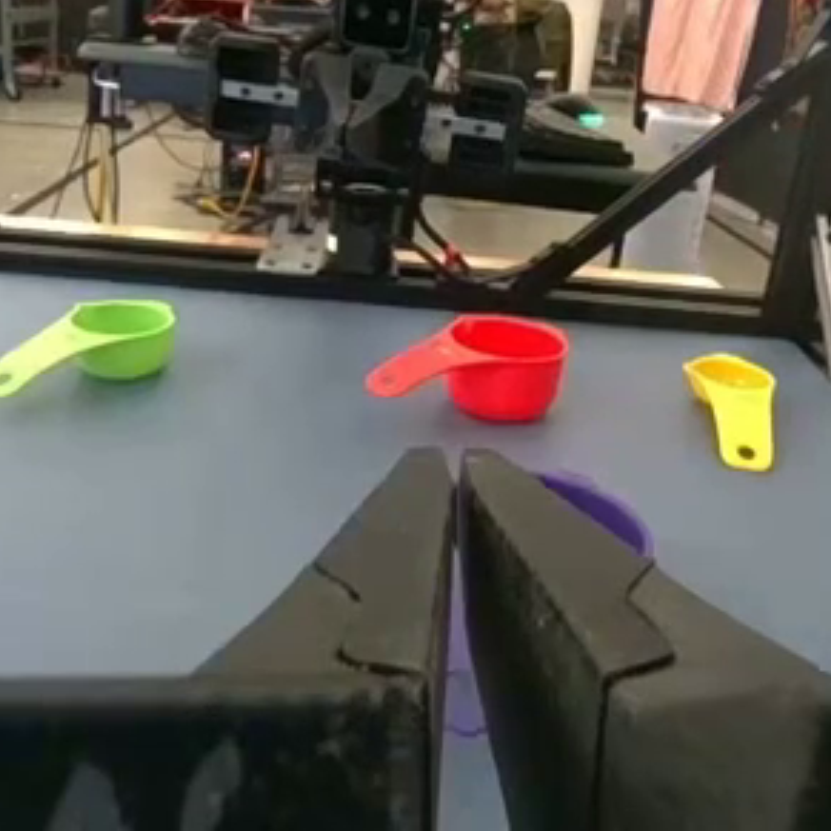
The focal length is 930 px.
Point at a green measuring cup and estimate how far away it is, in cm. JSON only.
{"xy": [112, 332], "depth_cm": 58.6}
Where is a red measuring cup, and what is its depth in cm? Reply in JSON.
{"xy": [498, 355], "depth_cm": 59.5}
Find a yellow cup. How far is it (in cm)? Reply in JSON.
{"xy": [735, 386], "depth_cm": 59.5}
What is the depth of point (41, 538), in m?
0.41
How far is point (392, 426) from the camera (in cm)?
54.6
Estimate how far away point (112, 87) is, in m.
1.18
